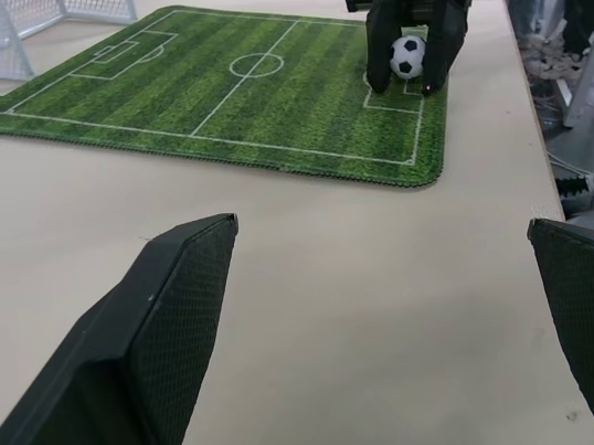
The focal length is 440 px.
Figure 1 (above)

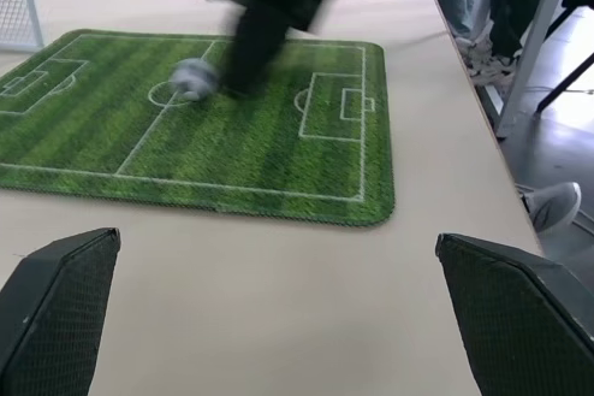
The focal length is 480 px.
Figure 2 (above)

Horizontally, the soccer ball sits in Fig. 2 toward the left.
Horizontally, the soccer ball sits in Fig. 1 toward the right.
